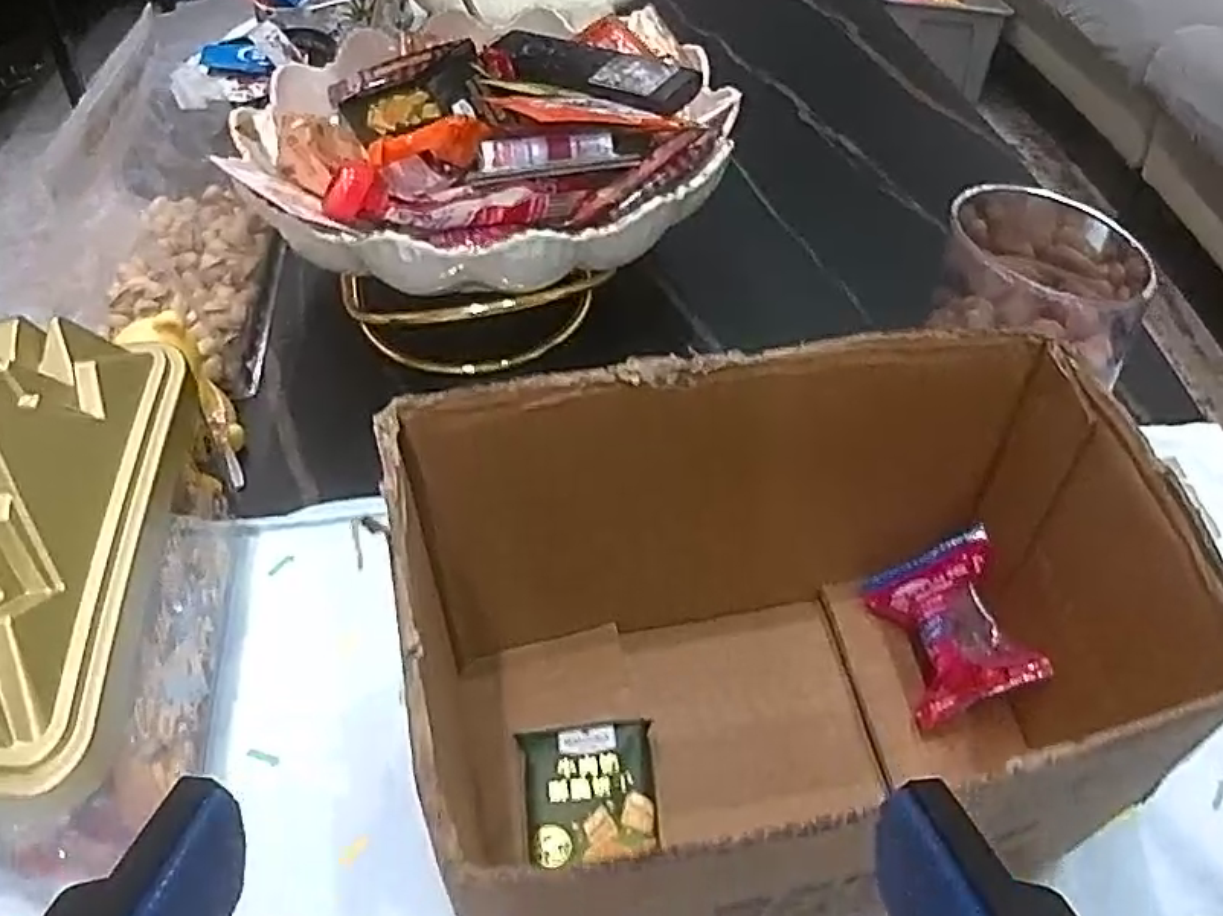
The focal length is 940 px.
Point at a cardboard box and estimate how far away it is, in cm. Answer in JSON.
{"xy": [659, 540], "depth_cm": 34.4}
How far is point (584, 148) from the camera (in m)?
0.435
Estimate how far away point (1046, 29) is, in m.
1.250
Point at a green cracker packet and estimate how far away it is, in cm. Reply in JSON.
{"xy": [590, 781], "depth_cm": 33.3}
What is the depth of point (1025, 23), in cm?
131.3
